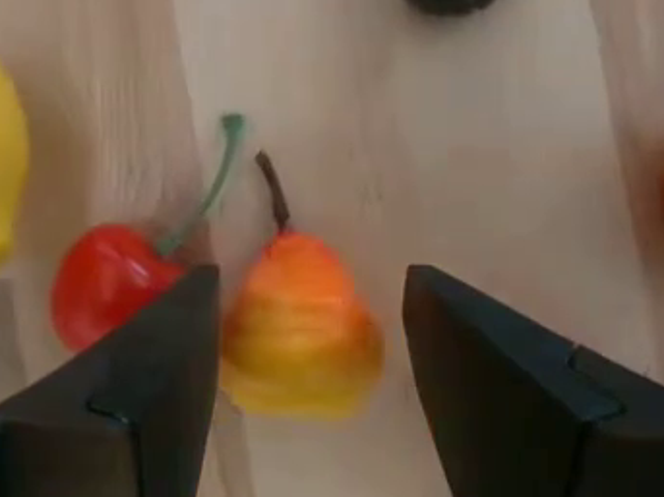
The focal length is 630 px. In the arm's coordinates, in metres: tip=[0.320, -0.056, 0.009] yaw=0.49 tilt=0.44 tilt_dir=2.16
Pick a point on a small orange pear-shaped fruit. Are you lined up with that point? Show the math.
Small orange pear-shaped fruit: at (297, 337)
Where the gripper would land: (323, 292)
Gap right in the picture ≈ -0.005 m
Gap up in the picture ≈ -0.007 m
Picture right, in the arm's axes = (cos(yaw), sin(yaw)) = (cos(0.49), sin(0.49)) = (0.882, 0.471)
Picture up, in the arm's axes = (-sin(yaw), cos(yaw)) = (-0.471, 0.882)
Move = gap right × picture right + gap up × picture up = -0.005 × (0.882, 0.471) + (-0.007) × (-0.471, 0.882) = (-0.001, -0.009) m
New position = tip + move = (0.320, -0.056) + (-0.001, -0.009) = (0.319, -0.065) m
Distance to move = √((-0.001)² + (-0.009)²) = 0.009 m
Lined up (within 0.02 m)? 0.009 < 0.02, so yes
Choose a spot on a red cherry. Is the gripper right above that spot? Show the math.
Red cherry: at (107, 285)
Where the gripper would land: (323, 292)
Gap right in the picture ≈ -0.038 m
Gap up in the picture ≈ 0.001 m
Picture right, in the arm's axes = (cos(yaw), sin(yaw)) = (cos(0.49), sin(0.49)) = (0.882, 0.471)
Picture up, in the arm's axes = (-sin(yaw), cos(yaw)) = (-0.471, 0.882)
Move = gap right × picture right + gap up × picture up = -0.038 × (0.882, 0.471) + 0.001 × (-0.471, 0.882) = (-0.034, -0.017) m
New position = tip + move = (0.320, -0.056) + (-0.034, -0.017) = (0.286, -0.073) m
Distance to move = √((-0.034)² + (-0.017)²) = 0.038 m
Lined up (within 0.02 m)? 0.038 ≥ 0.02, so no
